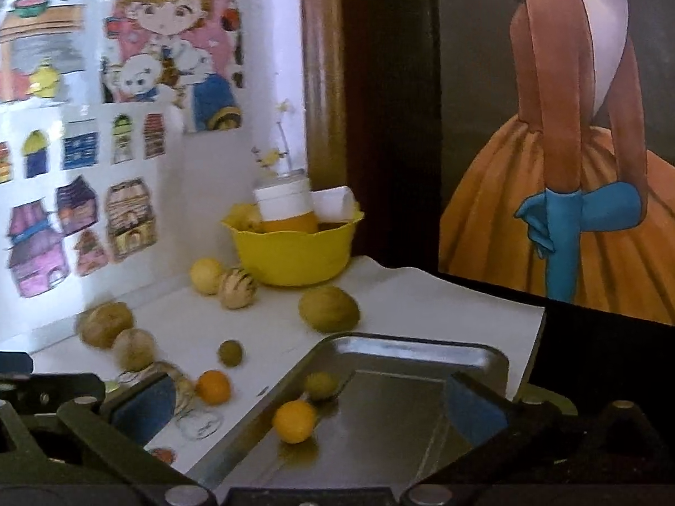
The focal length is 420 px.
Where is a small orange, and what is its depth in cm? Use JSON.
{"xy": [213, 385], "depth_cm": 37.0}
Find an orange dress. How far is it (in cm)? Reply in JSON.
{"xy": [651, 270], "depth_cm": 58.1}
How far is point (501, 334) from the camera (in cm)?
46.8
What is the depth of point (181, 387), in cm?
34.6
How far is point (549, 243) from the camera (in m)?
0.700
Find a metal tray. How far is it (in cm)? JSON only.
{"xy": [386, 431], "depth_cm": 33.0}
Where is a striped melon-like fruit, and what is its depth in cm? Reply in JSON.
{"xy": [238, 287], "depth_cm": 54.6}
